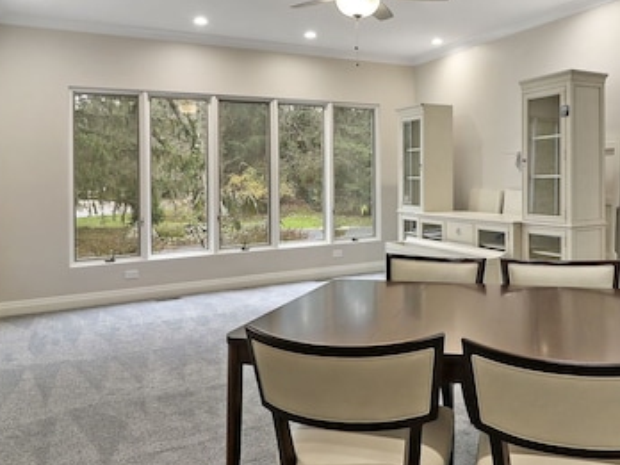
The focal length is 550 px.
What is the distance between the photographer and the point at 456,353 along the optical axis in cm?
164

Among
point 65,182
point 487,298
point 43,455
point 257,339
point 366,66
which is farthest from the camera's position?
point 366,66

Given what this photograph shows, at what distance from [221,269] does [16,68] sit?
285 cm

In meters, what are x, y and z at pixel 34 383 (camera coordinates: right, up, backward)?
(-1.70, -0.94, -3.94)

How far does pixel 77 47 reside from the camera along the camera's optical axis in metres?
5.89

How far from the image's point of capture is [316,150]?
7075 millimetres

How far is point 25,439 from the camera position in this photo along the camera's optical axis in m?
3.15

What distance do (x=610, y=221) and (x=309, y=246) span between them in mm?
3654

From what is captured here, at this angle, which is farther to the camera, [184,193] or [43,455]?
[184,193]

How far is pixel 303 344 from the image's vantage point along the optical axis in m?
1.51

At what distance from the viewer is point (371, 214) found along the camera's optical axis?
24.4 ft

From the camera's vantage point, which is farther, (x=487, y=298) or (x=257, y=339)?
(x=487, y=298)

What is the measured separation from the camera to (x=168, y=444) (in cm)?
294

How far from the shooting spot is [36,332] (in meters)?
5.21

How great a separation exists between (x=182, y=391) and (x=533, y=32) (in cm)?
460

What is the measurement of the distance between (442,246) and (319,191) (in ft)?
6.98

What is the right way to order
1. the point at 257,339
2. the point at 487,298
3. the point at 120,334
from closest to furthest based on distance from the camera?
the point at 257,339
the point at 487,298
the point at 120,334

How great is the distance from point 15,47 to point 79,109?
0.77 metres

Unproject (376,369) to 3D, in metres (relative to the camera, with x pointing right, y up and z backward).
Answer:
(0.18, -0.36, -1.47)

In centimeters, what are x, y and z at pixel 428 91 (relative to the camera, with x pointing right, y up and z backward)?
(158, 187, -705)

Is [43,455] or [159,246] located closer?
[43,455]

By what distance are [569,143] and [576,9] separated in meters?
1.56

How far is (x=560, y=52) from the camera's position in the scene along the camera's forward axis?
16.4ft
